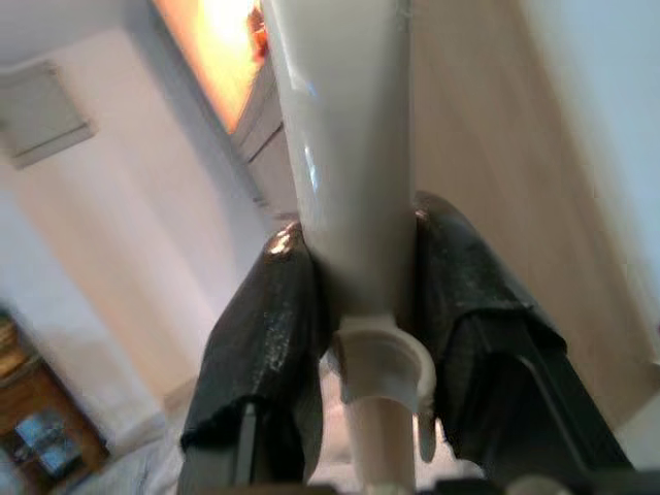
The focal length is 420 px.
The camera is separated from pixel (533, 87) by 89.7cm.
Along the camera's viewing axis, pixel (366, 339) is 7.0cm out.
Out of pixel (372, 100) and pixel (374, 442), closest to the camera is pixel (372, 100).
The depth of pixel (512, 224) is 90.5cm.
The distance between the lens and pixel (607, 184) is 93.5cm.
